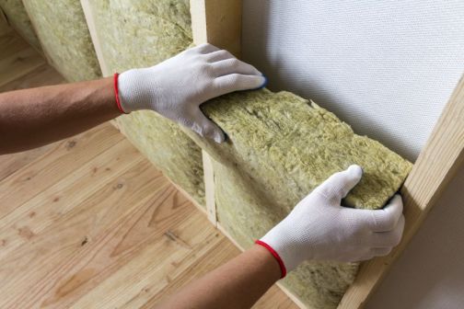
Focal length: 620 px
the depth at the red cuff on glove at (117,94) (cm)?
88.7cm

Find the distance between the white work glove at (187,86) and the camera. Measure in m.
0.850m

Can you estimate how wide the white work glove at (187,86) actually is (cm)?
11.1cm

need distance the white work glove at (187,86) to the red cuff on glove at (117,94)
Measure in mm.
109mm

